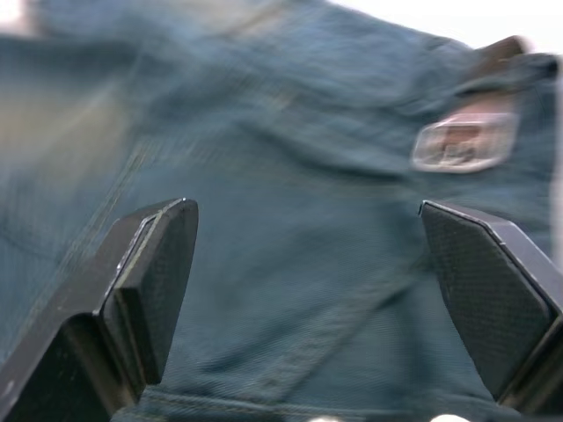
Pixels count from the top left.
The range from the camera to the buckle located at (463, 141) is 25.4 cm.
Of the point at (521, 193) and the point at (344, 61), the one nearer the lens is the point at (521, 193).
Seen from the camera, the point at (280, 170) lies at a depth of 23.0 cm.
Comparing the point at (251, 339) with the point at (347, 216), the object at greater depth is the point at (347, 216).
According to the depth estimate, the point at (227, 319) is 16.7 cm from the camera.
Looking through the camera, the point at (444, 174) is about 23.9 cm away.
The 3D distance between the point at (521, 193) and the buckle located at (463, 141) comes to 5.4 cm.
